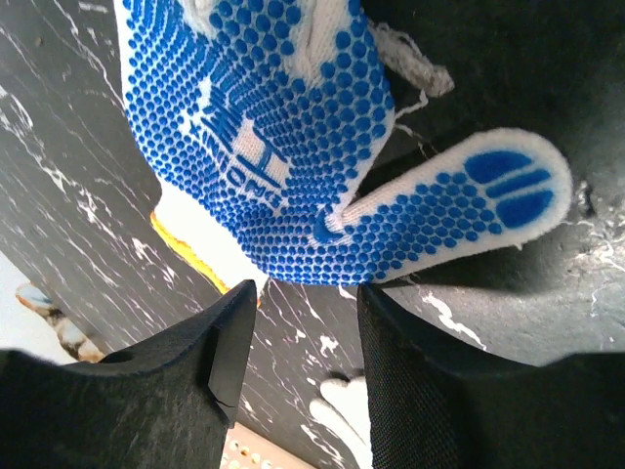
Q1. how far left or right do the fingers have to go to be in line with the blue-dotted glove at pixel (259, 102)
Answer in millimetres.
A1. 13mm to the left

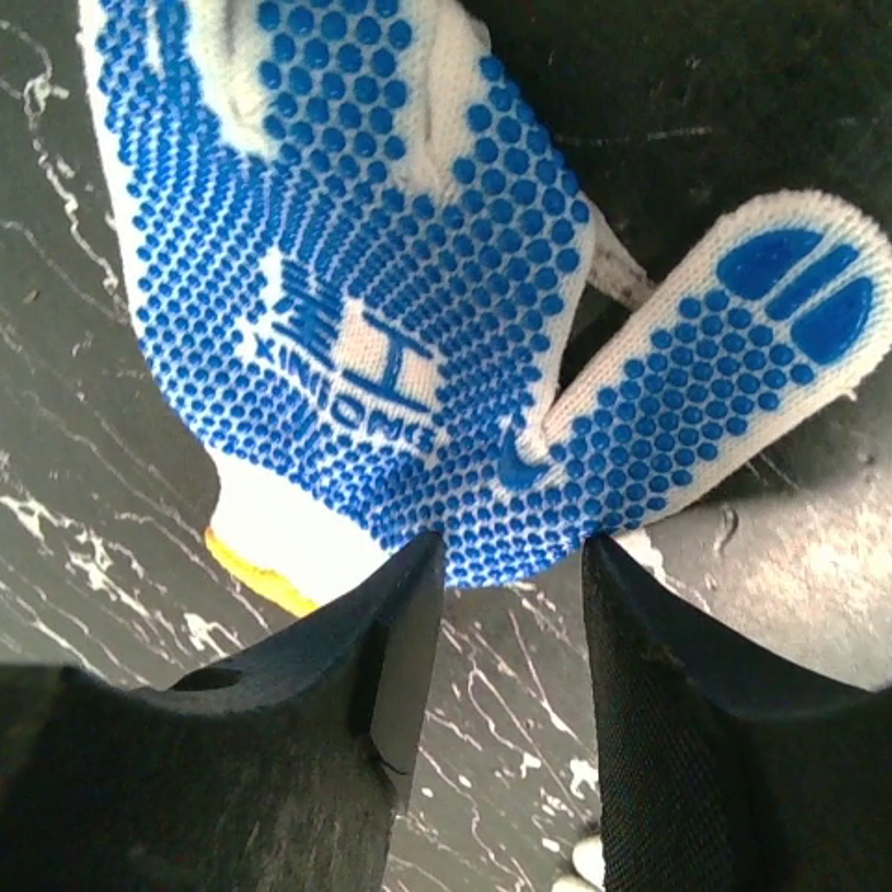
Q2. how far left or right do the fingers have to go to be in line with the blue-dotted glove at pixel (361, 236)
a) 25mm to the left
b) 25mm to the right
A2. a

